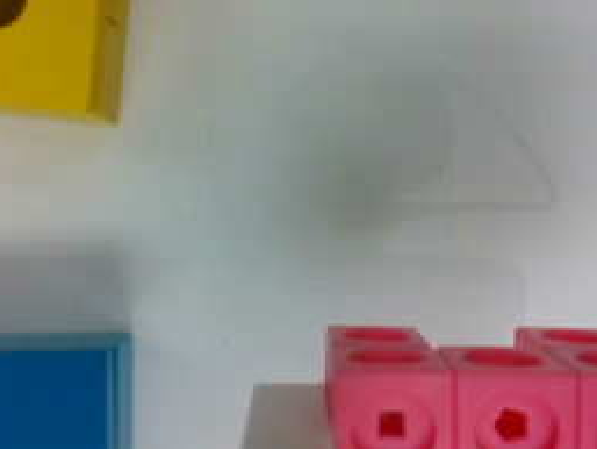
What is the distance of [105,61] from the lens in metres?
0.174

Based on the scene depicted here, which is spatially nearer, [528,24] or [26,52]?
[26,52]

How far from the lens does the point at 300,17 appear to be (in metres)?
0.192

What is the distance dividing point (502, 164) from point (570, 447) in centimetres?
10.7

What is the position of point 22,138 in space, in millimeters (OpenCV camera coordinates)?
(-73, -23, 191)

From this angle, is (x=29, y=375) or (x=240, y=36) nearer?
(x=29, y=375)

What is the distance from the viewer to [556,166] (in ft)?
0.639

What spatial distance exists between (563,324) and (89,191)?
0.134 m

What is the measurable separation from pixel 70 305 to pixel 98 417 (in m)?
0.037

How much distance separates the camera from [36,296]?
19.3cm

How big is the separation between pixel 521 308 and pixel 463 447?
102 mm

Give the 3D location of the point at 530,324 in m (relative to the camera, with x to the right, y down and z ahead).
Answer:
(0.064, 0.027, 0.196)

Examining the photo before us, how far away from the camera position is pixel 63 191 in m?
0.192

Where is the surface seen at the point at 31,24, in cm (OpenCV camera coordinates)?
(-6.0, -4.5, 16.4)

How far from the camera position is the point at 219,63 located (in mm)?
192

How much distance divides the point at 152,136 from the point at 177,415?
7.5 cm

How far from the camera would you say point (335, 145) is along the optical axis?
19.3 centimetres

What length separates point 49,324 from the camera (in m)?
0.193

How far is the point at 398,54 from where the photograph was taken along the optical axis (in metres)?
0.193

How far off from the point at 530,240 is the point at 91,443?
0.124m

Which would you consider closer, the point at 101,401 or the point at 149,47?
the point at 101,401
